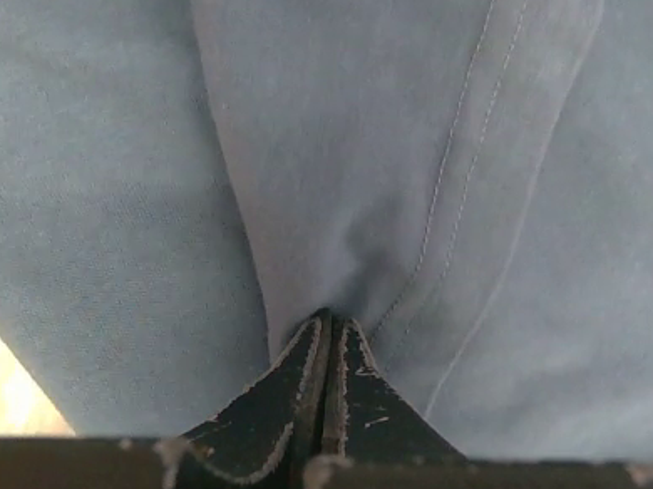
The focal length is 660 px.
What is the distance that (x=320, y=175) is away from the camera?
139 millimetres

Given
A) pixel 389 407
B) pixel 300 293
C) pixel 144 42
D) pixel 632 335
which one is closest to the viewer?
pixel 389 407

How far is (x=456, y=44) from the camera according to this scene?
0.138 m

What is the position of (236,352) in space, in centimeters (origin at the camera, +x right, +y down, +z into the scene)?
(-2.0, 2.5, 15.2)

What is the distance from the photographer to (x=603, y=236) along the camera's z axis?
6.27 inches

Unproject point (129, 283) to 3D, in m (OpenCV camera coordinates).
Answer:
(-0.041, 0.008, 0.141)

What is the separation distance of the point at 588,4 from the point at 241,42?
0.075 metres

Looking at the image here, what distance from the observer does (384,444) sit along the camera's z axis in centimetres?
7.8

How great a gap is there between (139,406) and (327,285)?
0.168 ft

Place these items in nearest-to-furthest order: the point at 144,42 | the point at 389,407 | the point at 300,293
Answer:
the point at 389,407 → the point at 144,42 → the point at 300,293

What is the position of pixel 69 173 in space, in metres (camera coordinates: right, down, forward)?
(-0.050, -0.014, 0.129)

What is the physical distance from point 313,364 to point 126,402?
6.0 cm

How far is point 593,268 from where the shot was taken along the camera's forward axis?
6.36 inches

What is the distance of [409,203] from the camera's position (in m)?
0.147

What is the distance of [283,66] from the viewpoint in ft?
0.425

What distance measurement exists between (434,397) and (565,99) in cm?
8.0

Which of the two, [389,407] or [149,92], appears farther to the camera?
[149,92]

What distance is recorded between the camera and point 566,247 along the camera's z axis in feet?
0.520

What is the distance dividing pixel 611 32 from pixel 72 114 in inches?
4.54

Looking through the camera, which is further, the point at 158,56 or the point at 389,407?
the point at 158,56

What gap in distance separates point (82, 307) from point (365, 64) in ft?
0.255

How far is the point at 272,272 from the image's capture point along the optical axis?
14.3 centimetres

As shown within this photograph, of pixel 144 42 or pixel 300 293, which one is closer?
pixel 144 42
